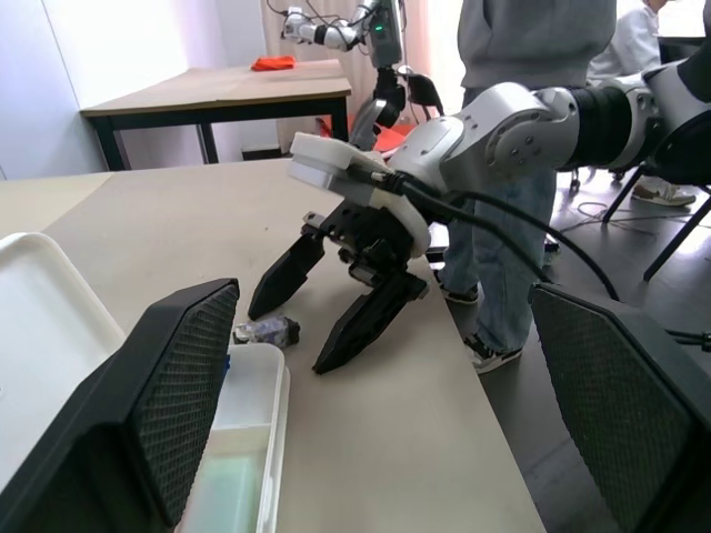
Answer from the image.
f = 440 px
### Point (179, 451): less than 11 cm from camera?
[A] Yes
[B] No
[A]

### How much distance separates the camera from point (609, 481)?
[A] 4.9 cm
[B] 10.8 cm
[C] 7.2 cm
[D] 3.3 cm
[C]

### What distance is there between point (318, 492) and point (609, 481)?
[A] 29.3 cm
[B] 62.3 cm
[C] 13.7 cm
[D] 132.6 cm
[C]

